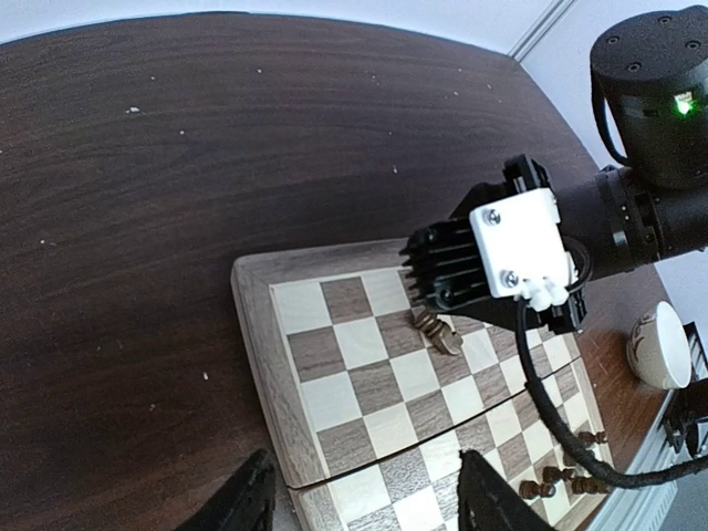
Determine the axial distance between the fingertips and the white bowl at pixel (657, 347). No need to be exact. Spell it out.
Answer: Two hundred fifteen millimetres
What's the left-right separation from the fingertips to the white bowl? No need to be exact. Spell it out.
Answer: Three hundred forty-one millimetres right
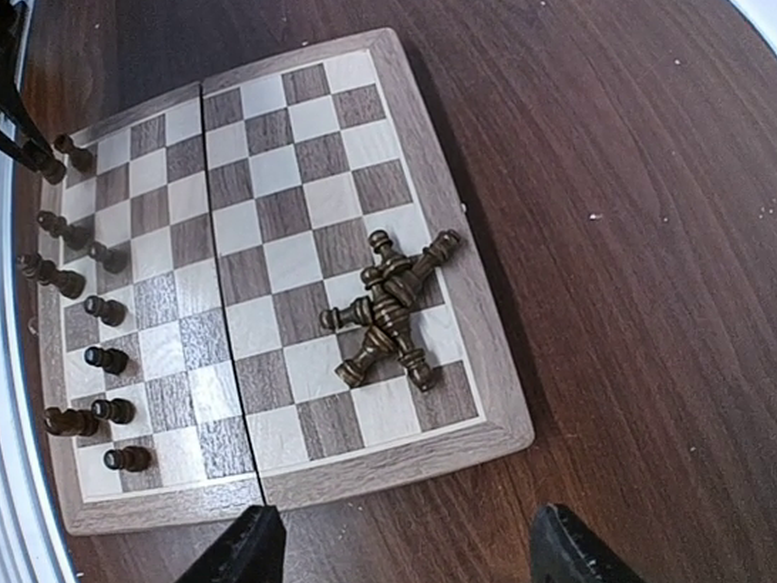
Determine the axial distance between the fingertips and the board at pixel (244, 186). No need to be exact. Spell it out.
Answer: Two hundred fifteen millimetres
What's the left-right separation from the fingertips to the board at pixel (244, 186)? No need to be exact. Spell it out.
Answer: Ninety-six millimetres left
